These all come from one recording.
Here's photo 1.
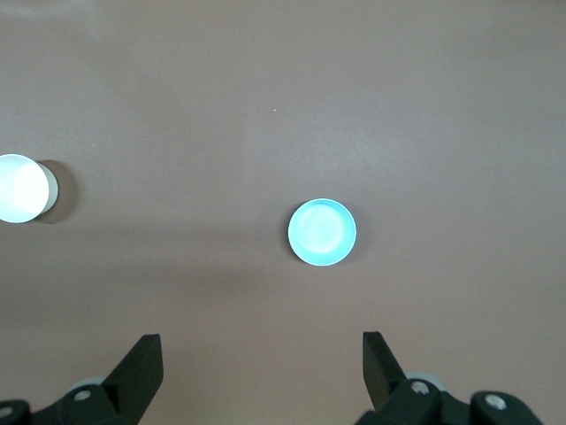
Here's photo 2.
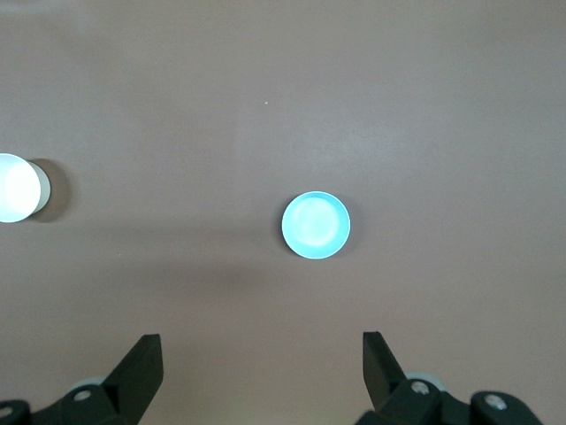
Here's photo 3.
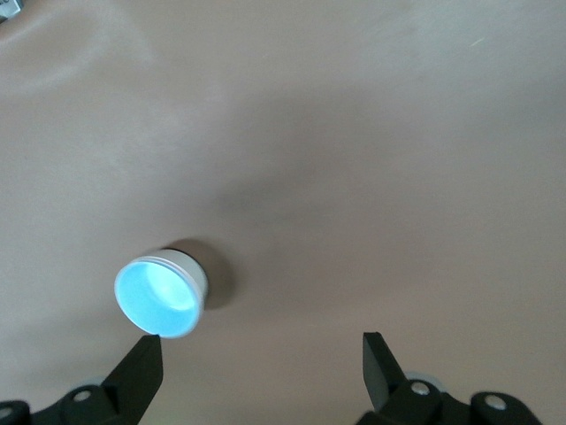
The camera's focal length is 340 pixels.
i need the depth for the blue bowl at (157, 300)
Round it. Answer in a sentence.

Relative to the camera, the blue bowl at (157, 300) sits at a depth of 51 cm.

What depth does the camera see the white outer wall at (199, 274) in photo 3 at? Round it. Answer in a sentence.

Relative to the camera, the white outer wall at (199, 274) in photo 3 sits at a depth of 50 cm.

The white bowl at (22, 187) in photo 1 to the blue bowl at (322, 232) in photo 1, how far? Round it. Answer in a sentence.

As the crow flies, the white bowl at (22, 187) in photo 1 to the blue bowl at (322, 232) in photo 1 is 55 cm.

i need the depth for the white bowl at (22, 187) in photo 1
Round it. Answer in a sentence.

The white bowl at (22, 187) in photo 1 lies at roughly 62 cm from the camera.

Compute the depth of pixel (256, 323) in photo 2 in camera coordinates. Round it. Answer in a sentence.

Pixel (256, 323) in photo 2 lies at roughly 67 cm from the camera.

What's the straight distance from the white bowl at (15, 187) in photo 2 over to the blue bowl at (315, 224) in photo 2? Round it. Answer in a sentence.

A string stretched from the white bowl at (15, 187) in photo 2 to the blue bowl at (315, 224) in photo 2 would measure 55 cm.

